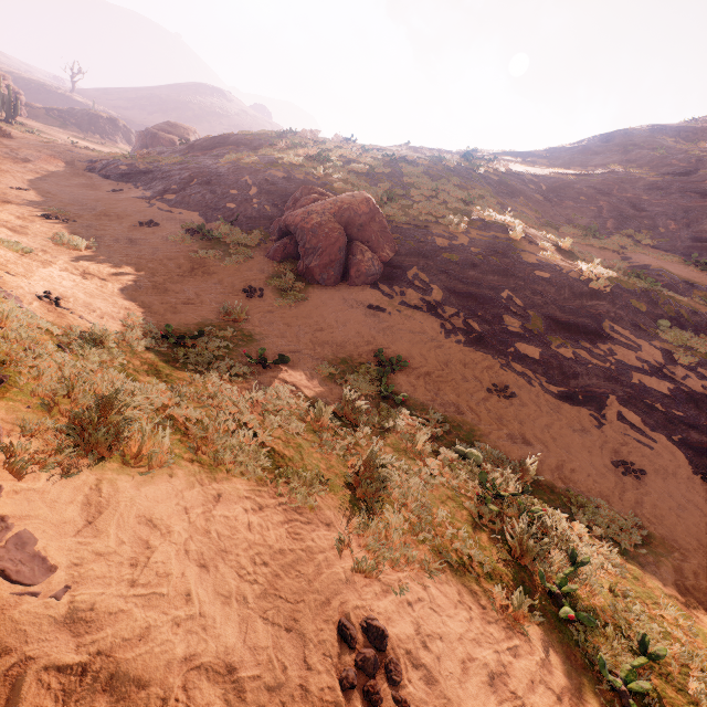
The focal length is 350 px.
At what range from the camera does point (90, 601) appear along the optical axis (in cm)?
210

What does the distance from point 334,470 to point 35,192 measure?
15497 millimetres

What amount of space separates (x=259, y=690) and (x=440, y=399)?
5877 mm

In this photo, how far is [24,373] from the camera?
11.2ft

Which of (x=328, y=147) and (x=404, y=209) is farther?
(x=328, y=147)

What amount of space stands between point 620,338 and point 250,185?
15081 mm

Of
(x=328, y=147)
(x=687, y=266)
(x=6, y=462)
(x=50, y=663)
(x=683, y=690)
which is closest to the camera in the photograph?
(x=50, y=663)

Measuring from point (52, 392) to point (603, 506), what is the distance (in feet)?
25.3

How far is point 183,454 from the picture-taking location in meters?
3.66

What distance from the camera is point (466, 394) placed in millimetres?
7883

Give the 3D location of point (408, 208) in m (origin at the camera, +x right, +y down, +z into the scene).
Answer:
(2.47, -6.56, 15.95)

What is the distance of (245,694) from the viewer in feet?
6.97

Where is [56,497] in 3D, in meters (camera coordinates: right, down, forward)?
(-2.13, 1.04, 2.54)

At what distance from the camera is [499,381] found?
8.72m

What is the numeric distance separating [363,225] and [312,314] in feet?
14.2

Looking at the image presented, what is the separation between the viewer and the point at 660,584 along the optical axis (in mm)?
4645

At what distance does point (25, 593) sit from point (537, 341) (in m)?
10.7

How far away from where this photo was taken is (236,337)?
730 cm

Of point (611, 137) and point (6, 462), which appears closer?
point (6, 462)

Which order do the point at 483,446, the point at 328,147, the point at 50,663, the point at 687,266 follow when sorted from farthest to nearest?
the point at 328,147
the point at 687,266
the point at 483,446
the point at 50,663

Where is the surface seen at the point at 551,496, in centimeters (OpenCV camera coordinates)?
(319, 230, 568)

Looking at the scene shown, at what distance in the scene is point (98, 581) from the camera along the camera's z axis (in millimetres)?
2246
